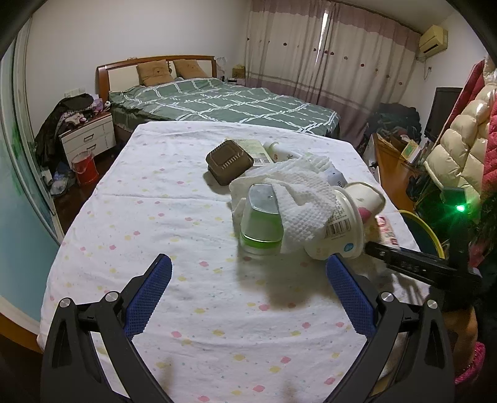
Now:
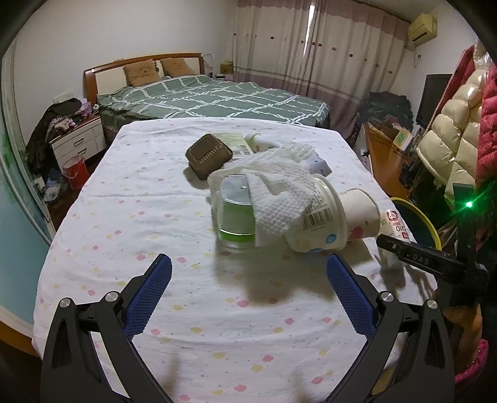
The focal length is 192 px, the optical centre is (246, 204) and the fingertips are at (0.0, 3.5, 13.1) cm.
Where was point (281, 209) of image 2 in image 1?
[307, 219]
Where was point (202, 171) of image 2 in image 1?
[223, 177]
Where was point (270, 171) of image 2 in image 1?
[293, 182]
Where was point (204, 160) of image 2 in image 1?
[226, 166]
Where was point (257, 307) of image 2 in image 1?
[277, 311]
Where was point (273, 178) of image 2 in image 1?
[298, 189]
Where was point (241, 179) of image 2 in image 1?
[267, 188]
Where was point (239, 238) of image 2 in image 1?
[261, 245]
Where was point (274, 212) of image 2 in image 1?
[300, 222]
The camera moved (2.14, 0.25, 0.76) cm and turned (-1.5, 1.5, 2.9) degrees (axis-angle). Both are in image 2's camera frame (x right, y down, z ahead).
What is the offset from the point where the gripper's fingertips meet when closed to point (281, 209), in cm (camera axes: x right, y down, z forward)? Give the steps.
Same point in image 1: (307, 219)
Lens distortion: too large to triangulate
Depth ≈ 16.9 cm
Right of the camera = (x − centre x) × depth ÷ focal length = (281 − 246) × 16.9 ÷ 192 = 3.1 cm
Down from the camera = (y − centre y) × depth ÷ focal length = (209 − 204) × 16.9 ÷ 192 = 0.4 cm
Offset = (right, down, depth) − fingertips = (3.1, 0.4, 16.9) − (0.0, 3.5, 13.1) = (3.1, -3.1, 3.8) cm
Would closing now pinch that exact spot? no
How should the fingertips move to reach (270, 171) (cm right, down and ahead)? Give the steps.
Same point in image 1: (293, 182)
Lens distortion: small
Without the rotation = (293, 182) rotated by (1.5, -1.5, -2.9) degrees = (287, 175)
Shift in x = 287 − 270 = 17 px
Pixels from centre = 287 − 246 = 41 px
Depth = (focal length × move right − pixels from centre × move ahead) ÷ shift = (192 × 2.14 − 41 × 0.76) ÷ 17 = (410.88 − 31.16) ÷ 17 = 379.72 ÷ 17 = 22.3 cm
Right of the camera = (x − centre x) × depth ÷ focal length = (270 − 246) × 22.3 ÷ 192 = 2.8 cm
Down from the camera = (y − centre y) × depth ÷ focal length = (171 − 204) × 22.3 ÷ 192 = -3.8 cm
Offset = (right, down, depth) − fingertips = (2.8, -3.8, 22.3) − (0.0, 3.5, 13.1) = (2.8, -7.3, 9.2) cm
Would closing now pinch that exact spot? no
